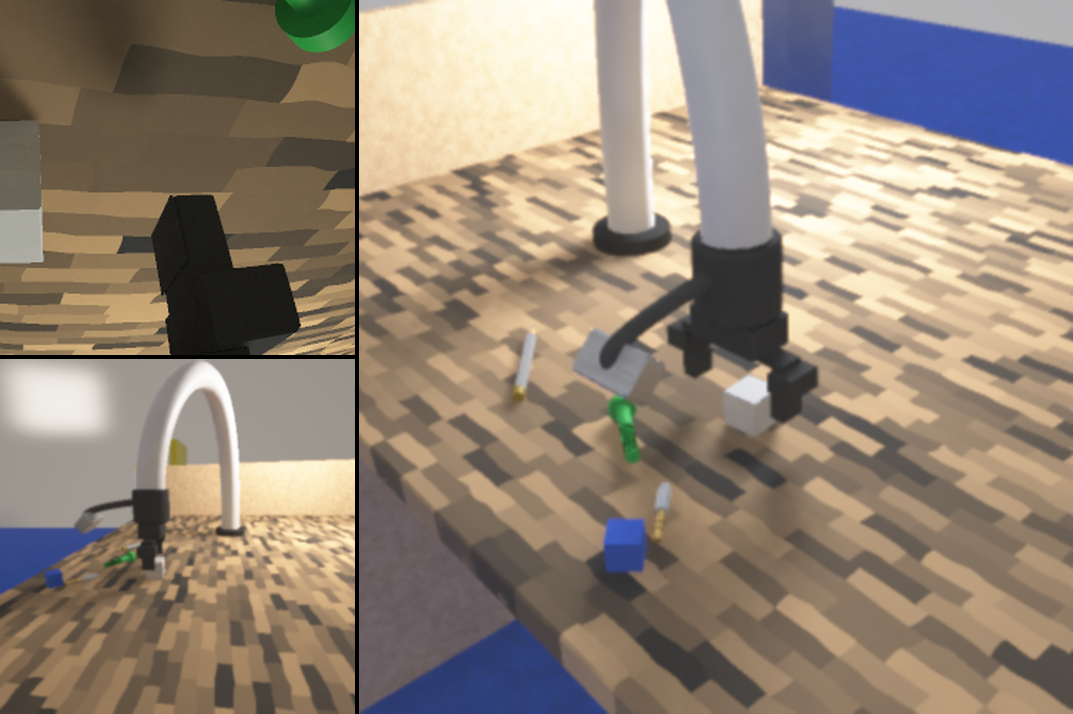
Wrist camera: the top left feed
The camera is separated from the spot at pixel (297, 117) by 157mm.
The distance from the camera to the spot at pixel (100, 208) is 174mm.
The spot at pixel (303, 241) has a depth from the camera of 244mm.
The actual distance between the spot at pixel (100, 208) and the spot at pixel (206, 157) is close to 45mm.
